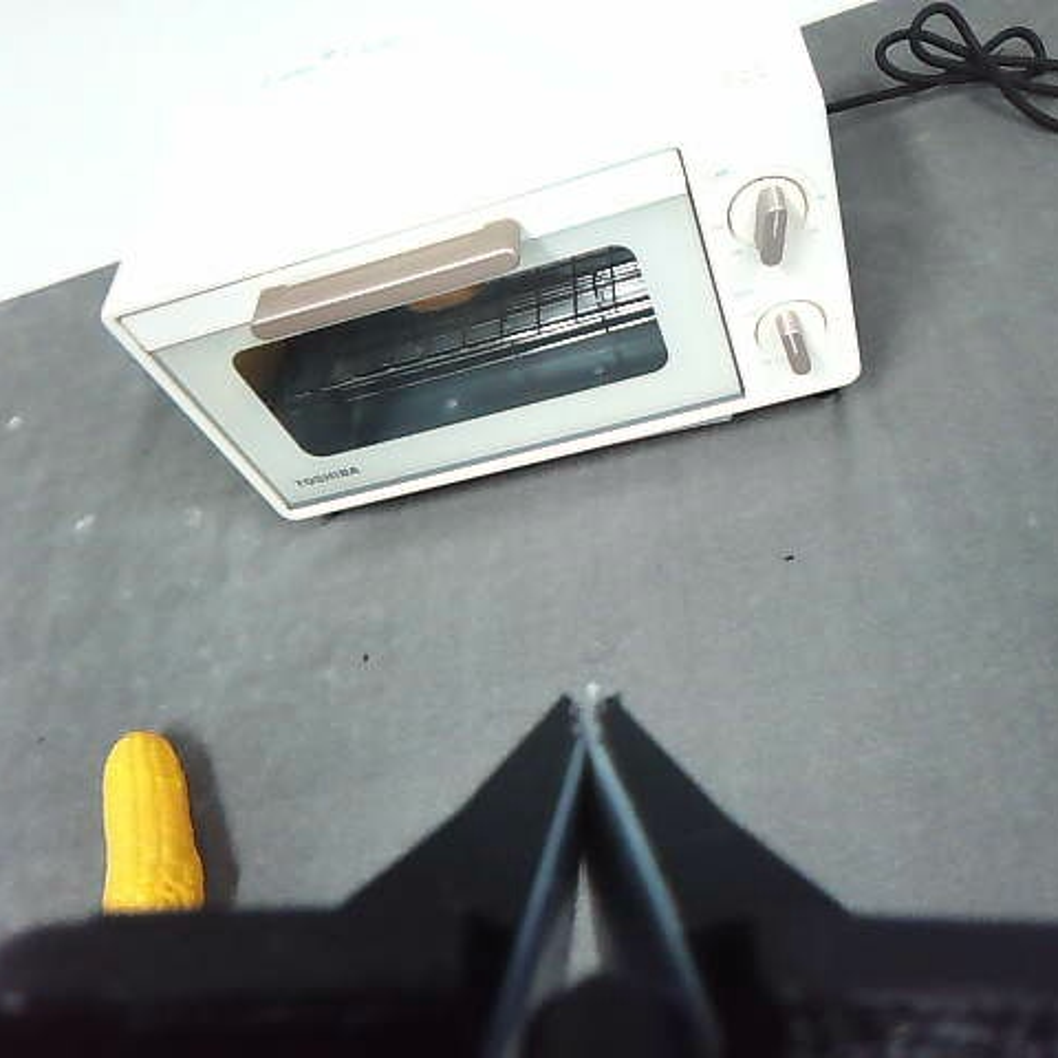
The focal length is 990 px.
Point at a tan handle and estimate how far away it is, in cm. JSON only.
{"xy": [457, 263], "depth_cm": 44.8}
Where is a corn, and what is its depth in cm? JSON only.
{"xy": [153, 860], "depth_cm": 48.8}
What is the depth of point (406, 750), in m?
0.527
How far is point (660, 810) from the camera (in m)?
0.096
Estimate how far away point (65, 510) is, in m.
0.729
